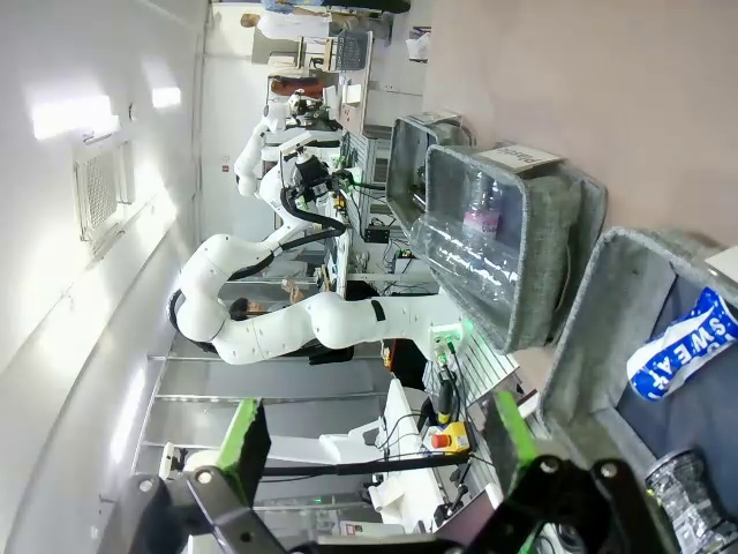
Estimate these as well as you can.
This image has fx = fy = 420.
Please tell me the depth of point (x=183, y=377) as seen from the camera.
12.8 feet
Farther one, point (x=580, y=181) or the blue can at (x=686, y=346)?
point (x=580, y=181)
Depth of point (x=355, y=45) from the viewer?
6.8 feet
